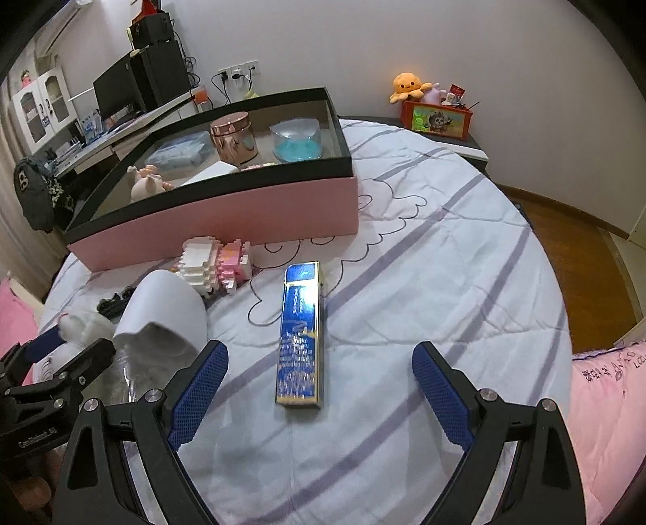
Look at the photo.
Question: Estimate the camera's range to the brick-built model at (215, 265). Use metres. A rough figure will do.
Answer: 0.15 metres

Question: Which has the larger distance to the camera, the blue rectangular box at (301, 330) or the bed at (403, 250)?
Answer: the bed

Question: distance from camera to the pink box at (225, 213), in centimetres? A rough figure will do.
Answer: 15 centimetres

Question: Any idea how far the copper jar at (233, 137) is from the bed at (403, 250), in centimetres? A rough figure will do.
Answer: 21 centimetres

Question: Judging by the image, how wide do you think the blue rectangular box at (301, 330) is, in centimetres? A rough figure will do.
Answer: 2 centimetres

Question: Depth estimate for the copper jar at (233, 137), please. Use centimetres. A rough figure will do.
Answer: 23 centimetres

